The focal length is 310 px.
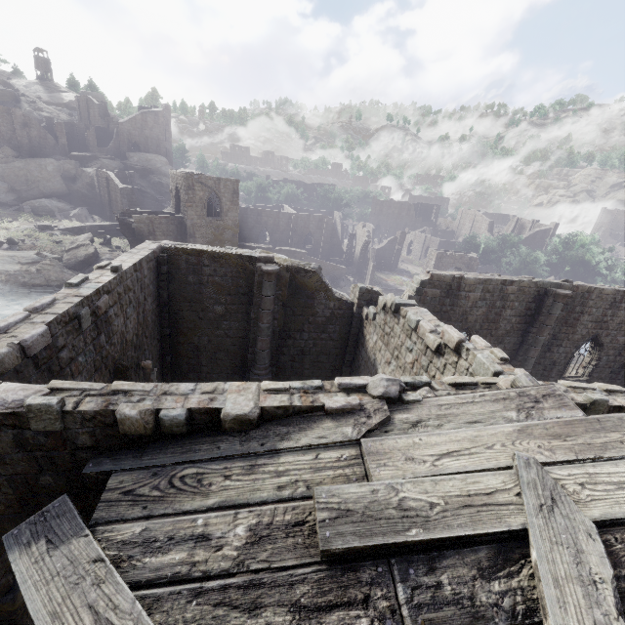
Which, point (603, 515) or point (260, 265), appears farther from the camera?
point (260, 265)

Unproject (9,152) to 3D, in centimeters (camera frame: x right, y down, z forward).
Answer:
(-4697, -2473, 4841)

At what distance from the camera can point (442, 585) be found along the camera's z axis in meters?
3.13

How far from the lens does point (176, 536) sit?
143 inches

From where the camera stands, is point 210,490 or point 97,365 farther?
point 97,365

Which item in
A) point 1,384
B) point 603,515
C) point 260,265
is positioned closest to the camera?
point 603,515

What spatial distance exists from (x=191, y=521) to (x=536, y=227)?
9305cm

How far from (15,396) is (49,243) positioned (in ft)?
126

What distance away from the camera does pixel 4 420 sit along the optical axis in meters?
4.12

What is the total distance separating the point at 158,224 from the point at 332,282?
23138 millimetres

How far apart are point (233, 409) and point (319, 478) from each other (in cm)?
153

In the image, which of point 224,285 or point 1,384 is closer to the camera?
point 1,384

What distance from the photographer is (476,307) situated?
1595cm

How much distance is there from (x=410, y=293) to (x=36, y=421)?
14.3 m

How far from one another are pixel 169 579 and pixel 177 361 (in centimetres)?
1262

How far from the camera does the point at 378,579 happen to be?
126 inches

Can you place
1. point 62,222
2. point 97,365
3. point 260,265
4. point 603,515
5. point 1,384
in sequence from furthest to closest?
1. point 62,222
2. point 260,265
3. point 97,365
4. point 1,384
5. point 603,515

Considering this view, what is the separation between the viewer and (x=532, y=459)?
13.1 feet

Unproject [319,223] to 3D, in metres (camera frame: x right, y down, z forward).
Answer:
(1.21, -14.81, 51.78)

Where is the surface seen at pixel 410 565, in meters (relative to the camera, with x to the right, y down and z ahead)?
(1.03, 2.66, 3.28)

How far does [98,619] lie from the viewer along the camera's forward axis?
292 cm

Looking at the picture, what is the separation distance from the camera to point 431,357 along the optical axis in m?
8.87

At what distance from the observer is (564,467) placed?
4.03 m
